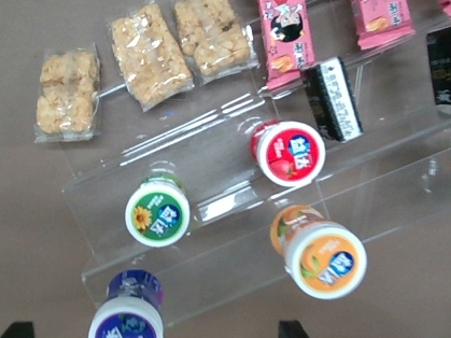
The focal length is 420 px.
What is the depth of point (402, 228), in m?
0.53
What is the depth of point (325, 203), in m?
0.53
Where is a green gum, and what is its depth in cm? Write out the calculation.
Pixel: (158, 215)
Opposite edges: (135, 239), (180, 189)
Size in pixels = sqrt((180 - 135)^2 + (239 - 189)^2) = 67 px
True size: about 5.9 cm
Distance = focal length * true size / size in pixels = 420 * 5.9 / 67 = 37.0 cm
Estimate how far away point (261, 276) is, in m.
0.54
